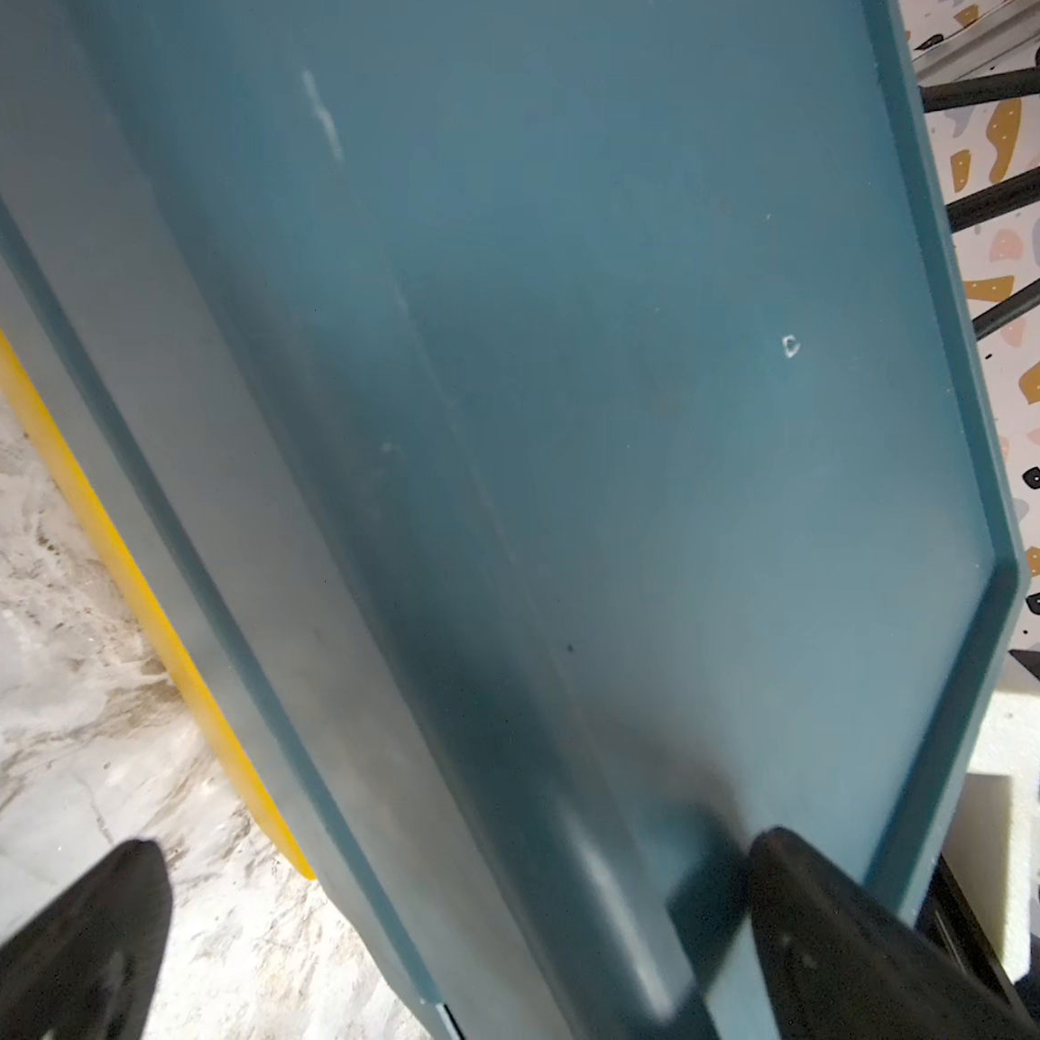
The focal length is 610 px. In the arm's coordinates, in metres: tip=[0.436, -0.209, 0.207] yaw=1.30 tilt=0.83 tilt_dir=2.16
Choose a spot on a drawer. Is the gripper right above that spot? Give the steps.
Drawer: at (538, 379)
Spot straight below the gripper: (456, 862)
Error right in the picture ≈ -0.009 m, ignoring height (the point only appears right of the landing spot because of the viewpoint)
Error up in the picture ≈ 0.063 m
Picture right, in the arm's axes = (cos(yaw), sin(yaw)) = (cos(1.30), sin(1.30)) = (0.267, 0.964)
Picture up, in the arm's axes = (-sin(yaw), cos(yaw)) = (-0.964, 0.267)
Move = error right · picture right + error up · picture up = -0.009 · (0.267, 0.964) + 0.063 · (-0.964, 0.267) = (-0.063, 0.008) m
New position = tip + move = (0.436, -0.209) + (-0.063, 0.008) = (0.373, -0.201) m
Distance to move = √((-0.063)² + 0.008²) = 0.064 m
Lined up (within 0.02 m)? 0.064 ≥ 0.02, so no
